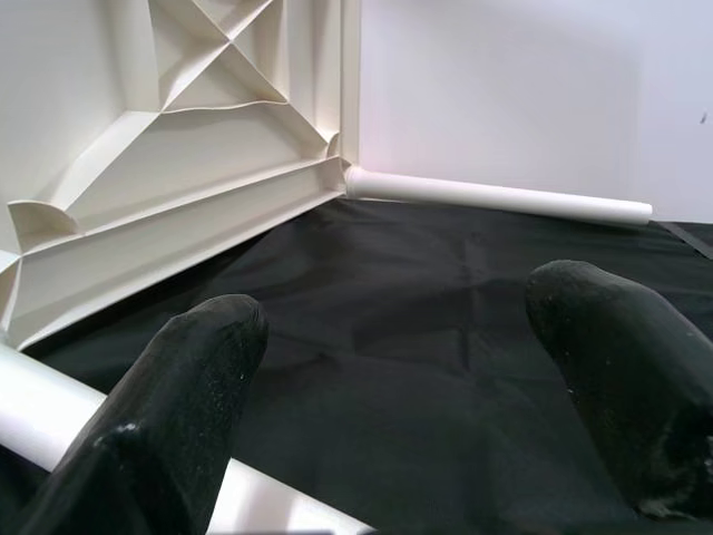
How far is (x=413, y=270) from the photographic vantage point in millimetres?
459

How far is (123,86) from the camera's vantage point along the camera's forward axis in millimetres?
295

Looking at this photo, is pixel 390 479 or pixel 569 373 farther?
pixel 390 479

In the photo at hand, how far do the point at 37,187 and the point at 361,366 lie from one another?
0.701 feet

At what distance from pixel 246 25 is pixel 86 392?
0.967 feet

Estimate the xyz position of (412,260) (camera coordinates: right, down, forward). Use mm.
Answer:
(59, 0, 485)

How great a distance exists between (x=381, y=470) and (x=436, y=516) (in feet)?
0.106

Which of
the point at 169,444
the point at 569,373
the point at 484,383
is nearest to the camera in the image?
the point at 169,444

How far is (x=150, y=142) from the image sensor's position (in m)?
0.298

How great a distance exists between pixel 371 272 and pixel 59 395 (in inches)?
11.29

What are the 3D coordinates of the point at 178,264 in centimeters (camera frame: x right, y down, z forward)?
(-13.8, 0.3, 34.7)

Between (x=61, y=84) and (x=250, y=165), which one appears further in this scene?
(x=250, y=165)

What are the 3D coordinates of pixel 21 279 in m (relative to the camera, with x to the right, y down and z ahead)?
(-0.182, 0.010, 0.243)

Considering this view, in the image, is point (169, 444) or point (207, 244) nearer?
point (169, 444)

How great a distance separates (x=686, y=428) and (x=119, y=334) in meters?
0.305

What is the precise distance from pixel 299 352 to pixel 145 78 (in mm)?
205

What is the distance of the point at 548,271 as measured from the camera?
0.096m

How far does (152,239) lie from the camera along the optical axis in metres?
0.319

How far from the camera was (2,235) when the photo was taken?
0.233 m

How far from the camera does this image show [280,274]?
0.409 meters

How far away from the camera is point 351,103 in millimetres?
577

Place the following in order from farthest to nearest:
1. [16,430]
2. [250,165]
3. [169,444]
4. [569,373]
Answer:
[250,165]
[16,430]
[569,373]
[169,444]

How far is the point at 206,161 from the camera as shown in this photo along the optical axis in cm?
35.4
